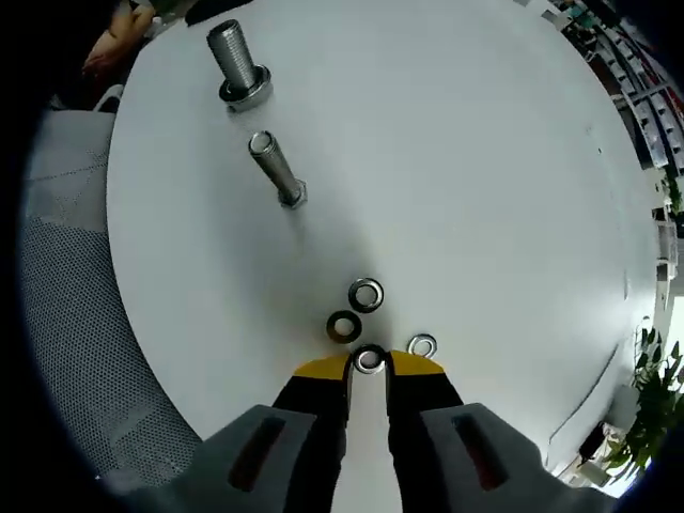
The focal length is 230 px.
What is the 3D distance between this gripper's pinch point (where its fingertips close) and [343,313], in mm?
27

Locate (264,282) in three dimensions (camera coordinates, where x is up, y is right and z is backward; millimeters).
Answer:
(-17, -54, -127)

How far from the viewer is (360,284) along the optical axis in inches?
5.16

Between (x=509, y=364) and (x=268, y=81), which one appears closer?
(x=268, y=81)

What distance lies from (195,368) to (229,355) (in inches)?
1.48

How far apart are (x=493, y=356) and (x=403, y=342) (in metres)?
0.088

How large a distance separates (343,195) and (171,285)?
0.136 m

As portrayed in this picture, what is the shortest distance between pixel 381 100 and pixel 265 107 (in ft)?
0.279

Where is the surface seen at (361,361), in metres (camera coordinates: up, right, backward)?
(-0.065, 0.005, -0.125)

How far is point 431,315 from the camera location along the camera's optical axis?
0.456 ft

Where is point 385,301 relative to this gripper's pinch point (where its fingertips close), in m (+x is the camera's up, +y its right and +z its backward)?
(0.026, 0.008, -0.008)

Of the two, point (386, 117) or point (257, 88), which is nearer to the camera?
point (257, 88)

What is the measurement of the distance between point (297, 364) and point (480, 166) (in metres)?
0.196

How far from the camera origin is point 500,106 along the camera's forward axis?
153mm

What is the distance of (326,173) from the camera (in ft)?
0.435

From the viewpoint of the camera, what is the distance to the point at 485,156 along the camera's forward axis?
0.484 feet

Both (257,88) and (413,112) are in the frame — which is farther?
(413,112)

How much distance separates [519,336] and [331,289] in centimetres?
17.2

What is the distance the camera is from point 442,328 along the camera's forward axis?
0.140 metres

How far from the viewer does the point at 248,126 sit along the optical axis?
126mm

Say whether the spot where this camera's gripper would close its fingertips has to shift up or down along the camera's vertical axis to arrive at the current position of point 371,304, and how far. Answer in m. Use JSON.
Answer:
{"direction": "up", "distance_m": 0.026}

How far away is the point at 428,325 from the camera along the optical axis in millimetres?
139

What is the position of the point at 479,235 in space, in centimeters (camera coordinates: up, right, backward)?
(1.4, 9.1, -14.5)

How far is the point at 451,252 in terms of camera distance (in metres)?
0.141

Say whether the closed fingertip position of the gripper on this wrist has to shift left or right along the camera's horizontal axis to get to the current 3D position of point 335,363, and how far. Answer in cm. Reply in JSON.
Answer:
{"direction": "left", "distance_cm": 2.0}
